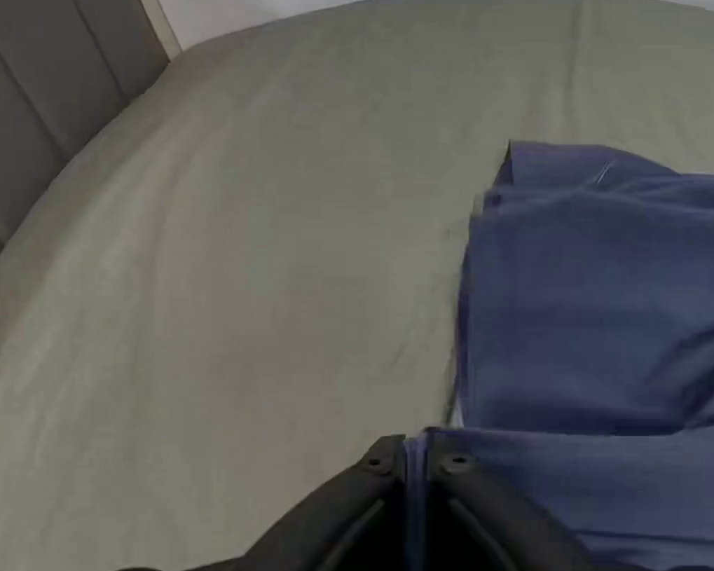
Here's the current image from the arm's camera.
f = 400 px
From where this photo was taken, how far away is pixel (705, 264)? ~14.1 centimetres.
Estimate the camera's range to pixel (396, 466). ~9.3 centimetres.
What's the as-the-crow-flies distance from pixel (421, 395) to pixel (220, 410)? ~9.5 centimetres.
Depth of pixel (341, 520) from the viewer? ~7.2 centimetres.
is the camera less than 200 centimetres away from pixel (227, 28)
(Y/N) Y.
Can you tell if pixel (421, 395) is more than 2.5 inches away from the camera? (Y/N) Y.
